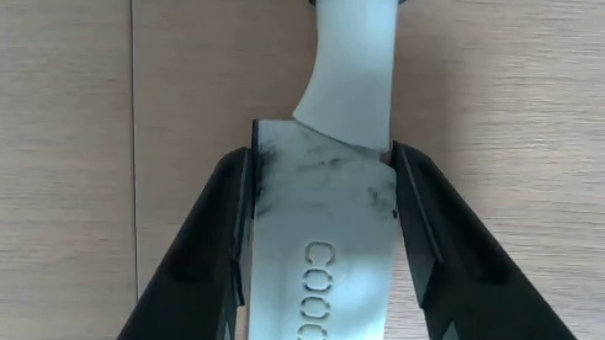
Query: How far is the point at <513, 145> away from the knife @ <332, 234> (centimetres)?
Result: approximately 6.7cm
Query: In this picture, how far from the camera is the knife @ <332, 234> (centimetres)?
Result: approximately 12.0cm
Query: Of the point at <513, 145> and the point at <243, 181>, which lies nearer to the camera?
Result: the point at <243, 181>
Query: Which object has the greater depth, the point at <25, 178> or the point at <343, 21>?
Result: the point at <25, 178>
Query: Checking: how far is the point at <152, 173> from my camera right now (centimetres)?
Result: approximately 13.5cm
Query: Compute the depth of the point at <267, 158> in camera coordinates. Use centimetres.
Result: approximately 11.8cm
Query: distance from camera to the point at <578, 94> (centimetres)?
Result: approximately 12.7cm
